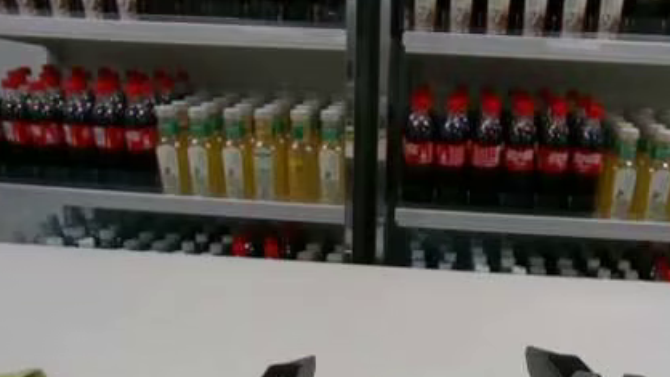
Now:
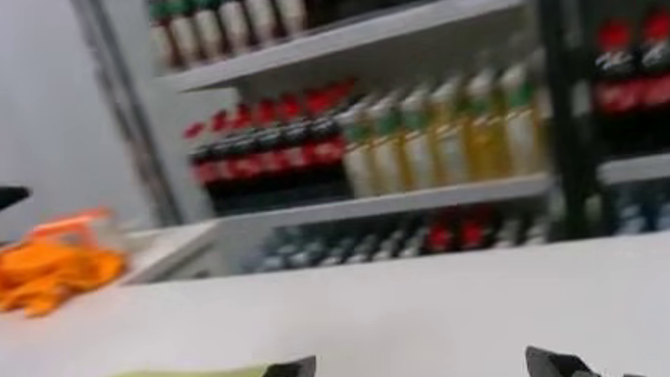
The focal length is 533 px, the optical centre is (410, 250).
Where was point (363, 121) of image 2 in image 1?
[181, 118]
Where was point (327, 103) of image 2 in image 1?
[148, 91]
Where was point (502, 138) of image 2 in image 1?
[314, 166]
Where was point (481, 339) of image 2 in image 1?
[222, 332]
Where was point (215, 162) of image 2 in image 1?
[1, 121]
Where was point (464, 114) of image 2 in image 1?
[282, 136]
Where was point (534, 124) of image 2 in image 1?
[343, 160]
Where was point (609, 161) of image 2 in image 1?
[403, 206]
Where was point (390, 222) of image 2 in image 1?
[194, 224]
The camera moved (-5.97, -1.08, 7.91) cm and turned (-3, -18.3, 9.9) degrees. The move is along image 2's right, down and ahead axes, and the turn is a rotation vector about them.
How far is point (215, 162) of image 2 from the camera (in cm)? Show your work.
In image 1: (1, 121)
Lens distortion: small
With the camera's turn undone = (1, 121) rotated by (3, 18.3, -9.9) degrees = (207, 163)
Shift in x = 207 - 215 = -8 px, too small to triangulate
Depth by eye ≈ 129.4 cm
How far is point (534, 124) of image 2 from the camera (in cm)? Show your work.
In image 1: (343, 160)
Lens distortion: small
With the camera's turn undone = (343, 160) rotated by (3, 18.3, -9.9) degrees = (497, 128)
Shift in x = 497 - 534 = -37 px
Pixels from centre = 497 - 410 = 87 px
Depth = (focal length * move right - pixels from centre * move ahead) / shift = (533 * (-5.97) - 87 * 7.91) / (-37) = (-3182.01 - 688.17) / (-37) = -3870.18 / (-37) = 104.6 cm
